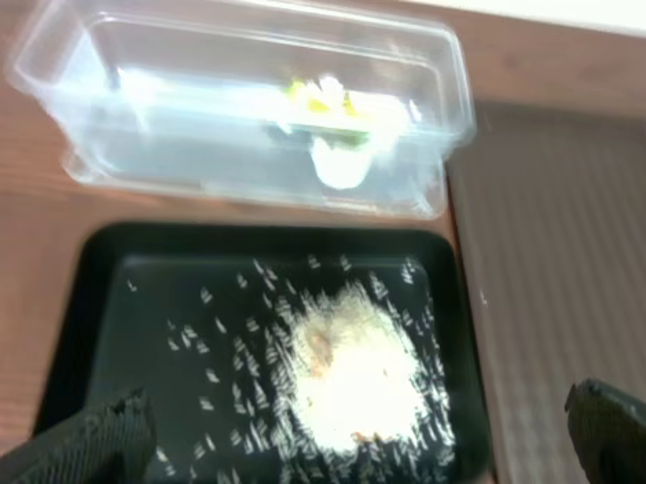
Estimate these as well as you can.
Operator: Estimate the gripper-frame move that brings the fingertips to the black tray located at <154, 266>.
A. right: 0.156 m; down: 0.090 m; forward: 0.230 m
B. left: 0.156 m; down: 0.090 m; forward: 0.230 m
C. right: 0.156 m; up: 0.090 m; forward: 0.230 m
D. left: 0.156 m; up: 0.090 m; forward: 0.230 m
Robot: B
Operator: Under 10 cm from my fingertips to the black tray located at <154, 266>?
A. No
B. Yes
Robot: A
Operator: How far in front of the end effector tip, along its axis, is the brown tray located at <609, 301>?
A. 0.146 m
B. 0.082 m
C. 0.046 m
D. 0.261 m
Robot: D
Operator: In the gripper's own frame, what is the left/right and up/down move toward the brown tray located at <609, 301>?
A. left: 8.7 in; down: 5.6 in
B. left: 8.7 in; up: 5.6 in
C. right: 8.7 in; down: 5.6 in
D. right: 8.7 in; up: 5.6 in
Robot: C
